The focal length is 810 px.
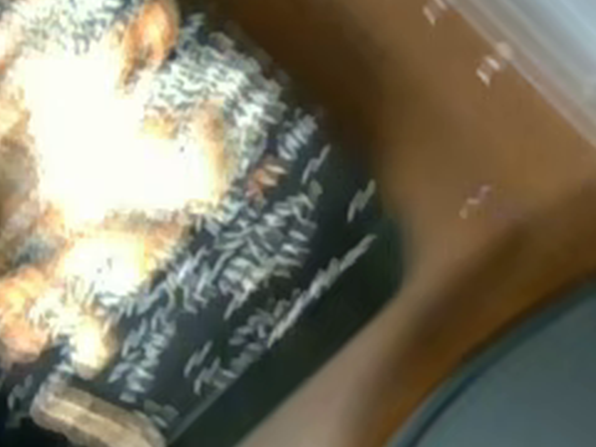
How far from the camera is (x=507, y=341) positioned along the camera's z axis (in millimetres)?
298

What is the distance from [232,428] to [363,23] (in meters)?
0.152

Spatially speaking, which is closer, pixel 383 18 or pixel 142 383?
pixel 383 18

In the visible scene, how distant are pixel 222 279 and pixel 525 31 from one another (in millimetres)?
140

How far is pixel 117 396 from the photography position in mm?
311

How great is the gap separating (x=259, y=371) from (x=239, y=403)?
0.014m

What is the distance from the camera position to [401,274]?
0.964ft

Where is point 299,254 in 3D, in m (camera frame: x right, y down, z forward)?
(0.000, 0.011, 0.297)

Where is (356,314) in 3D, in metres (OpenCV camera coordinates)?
(0.021, 0.032, 0.292)

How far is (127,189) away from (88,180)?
15mm

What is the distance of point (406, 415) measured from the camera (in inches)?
12.14

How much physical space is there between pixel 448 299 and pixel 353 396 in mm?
52

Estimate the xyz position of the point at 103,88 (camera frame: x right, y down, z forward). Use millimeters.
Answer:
(-69, -48, 285)

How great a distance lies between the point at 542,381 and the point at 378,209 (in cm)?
8.8

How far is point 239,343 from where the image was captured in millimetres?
305

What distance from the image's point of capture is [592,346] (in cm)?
29.6

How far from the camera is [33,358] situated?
12.12 inches

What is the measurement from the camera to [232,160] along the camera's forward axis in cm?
29.0

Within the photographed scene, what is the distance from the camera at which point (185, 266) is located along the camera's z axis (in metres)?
0.300
